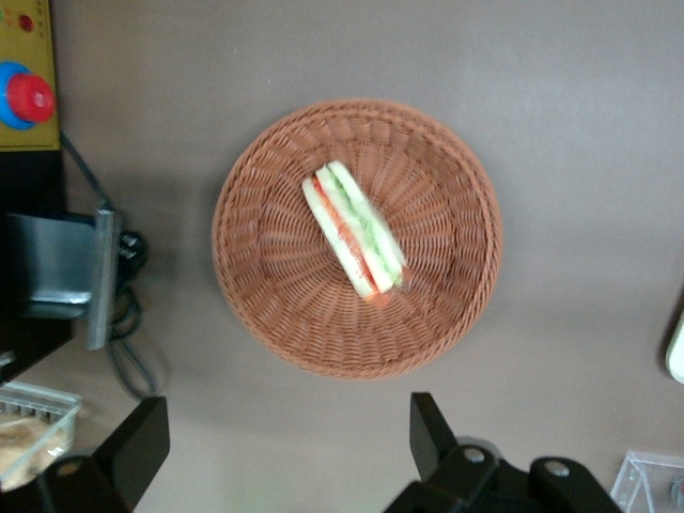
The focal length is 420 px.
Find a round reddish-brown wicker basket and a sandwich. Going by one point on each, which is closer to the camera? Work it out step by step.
Round reddish-brown wicker basket: pixel (258, 268), depth: about 47.1 cm
Sandwich: pixel (355, 227), depth: about 37.5 cm
Comparison: 37.5 < 47.1
Answer: sandwich
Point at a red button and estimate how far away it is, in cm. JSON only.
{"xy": [27, 96], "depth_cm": 37.5}
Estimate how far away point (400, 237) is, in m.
0.449
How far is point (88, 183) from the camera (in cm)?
46.8
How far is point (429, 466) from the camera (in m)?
0.121
